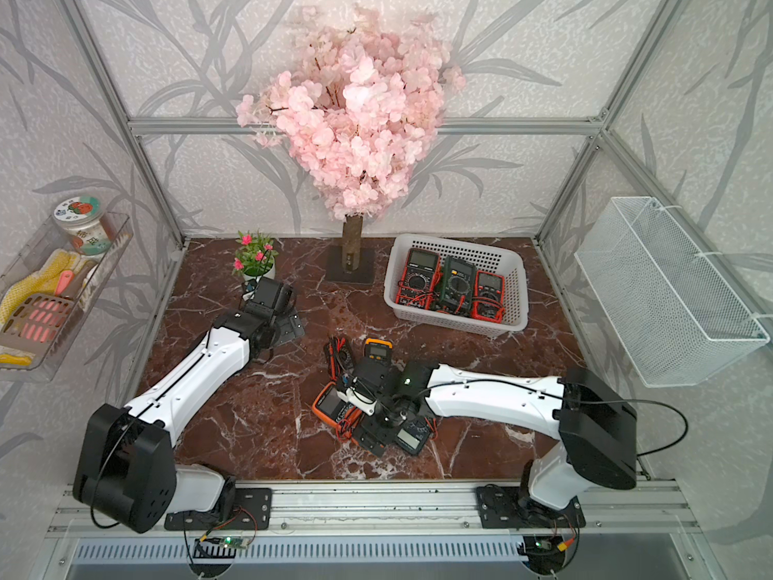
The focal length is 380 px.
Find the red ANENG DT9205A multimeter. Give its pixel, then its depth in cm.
(419, 285), 100.3 cm
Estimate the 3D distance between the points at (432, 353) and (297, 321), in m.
0.38
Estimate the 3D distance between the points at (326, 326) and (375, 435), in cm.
36.8
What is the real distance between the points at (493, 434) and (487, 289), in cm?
36.5
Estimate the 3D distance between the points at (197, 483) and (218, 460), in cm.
25.9
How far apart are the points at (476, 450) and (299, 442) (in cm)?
38.4
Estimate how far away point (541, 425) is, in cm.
46.8
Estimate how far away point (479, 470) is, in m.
0.80
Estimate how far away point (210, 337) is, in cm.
56.3
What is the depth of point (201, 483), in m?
0.59
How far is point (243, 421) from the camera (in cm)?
86.5
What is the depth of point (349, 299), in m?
1.08
